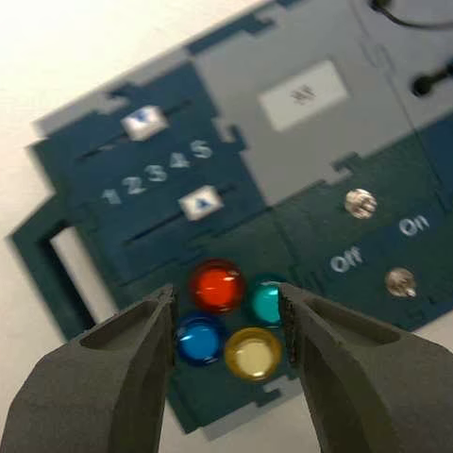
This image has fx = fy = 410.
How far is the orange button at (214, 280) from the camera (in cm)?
23.5
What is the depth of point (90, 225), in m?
0.24
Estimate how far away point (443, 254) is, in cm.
24.3
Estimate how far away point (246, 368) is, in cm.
23.5
